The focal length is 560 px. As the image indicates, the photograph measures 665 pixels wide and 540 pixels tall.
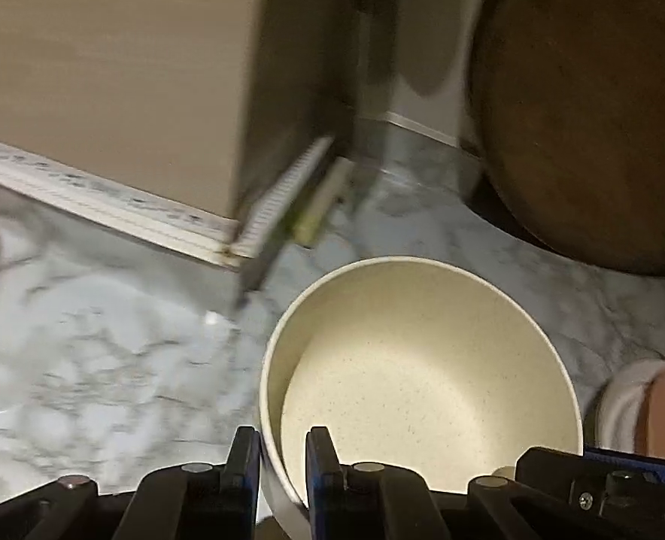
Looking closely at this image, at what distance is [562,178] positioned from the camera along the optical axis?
1.529ft

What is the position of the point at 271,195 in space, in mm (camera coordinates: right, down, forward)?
(-43, -54, 402)

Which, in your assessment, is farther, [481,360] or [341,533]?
[481,360]

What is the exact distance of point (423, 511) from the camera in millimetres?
84

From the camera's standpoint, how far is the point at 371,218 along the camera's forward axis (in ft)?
1.660

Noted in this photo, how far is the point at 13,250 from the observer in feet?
1.274

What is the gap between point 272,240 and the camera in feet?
1.366

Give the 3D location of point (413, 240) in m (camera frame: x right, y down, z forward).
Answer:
(0.072, -0.027, 0.498)

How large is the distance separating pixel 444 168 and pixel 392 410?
1.234 ft

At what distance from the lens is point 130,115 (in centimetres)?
31.7

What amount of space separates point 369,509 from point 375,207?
0.432 m

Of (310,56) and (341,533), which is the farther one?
(310,56)

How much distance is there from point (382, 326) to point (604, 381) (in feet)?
1.023

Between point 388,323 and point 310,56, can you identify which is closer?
point 388,323

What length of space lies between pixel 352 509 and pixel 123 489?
0.235 metres

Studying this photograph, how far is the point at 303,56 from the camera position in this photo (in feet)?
1.168

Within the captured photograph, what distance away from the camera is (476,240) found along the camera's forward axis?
51.9 cm

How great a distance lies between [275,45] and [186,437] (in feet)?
0.767

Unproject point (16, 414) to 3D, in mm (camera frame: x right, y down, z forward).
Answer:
(-193, 87, 298)

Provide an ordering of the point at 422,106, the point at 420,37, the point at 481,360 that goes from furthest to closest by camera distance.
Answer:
the point at 422,106 > the point at 420,37 > the point at 481,360

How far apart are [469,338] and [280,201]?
22.6 cm

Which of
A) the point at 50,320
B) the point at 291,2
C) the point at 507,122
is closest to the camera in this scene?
the point at 291,2

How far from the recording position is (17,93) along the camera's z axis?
32.8cm
